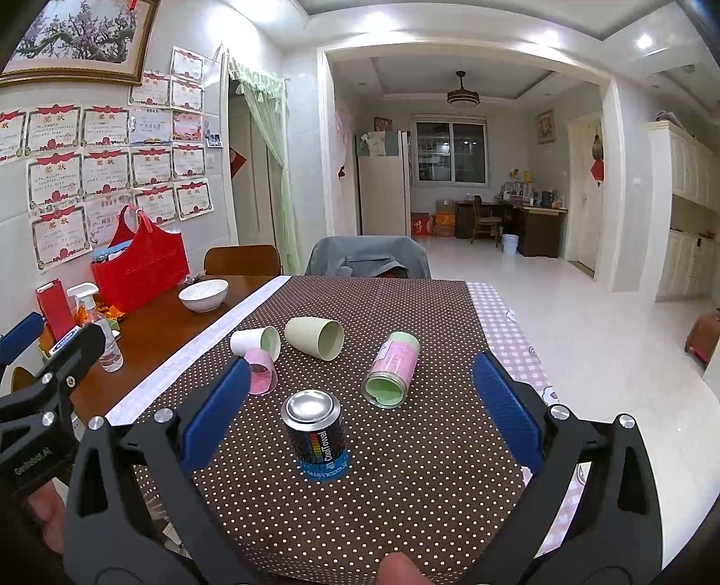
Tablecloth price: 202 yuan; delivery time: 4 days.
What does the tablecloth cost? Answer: The tablecloth costs 202 yuan.
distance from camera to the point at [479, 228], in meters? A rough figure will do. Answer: 4.3
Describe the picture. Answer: A gripper is held over a table with a brown polka-dot cloth, cups lying on their sides and a can, in a bright home with certificates on the wall.
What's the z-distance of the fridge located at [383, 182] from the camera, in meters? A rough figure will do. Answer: 3.9
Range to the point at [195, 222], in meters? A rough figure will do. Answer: 1.3
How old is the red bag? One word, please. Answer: Unknown
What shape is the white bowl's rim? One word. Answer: Round
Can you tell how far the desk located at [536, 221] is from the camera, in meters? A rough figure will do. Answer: 3.3
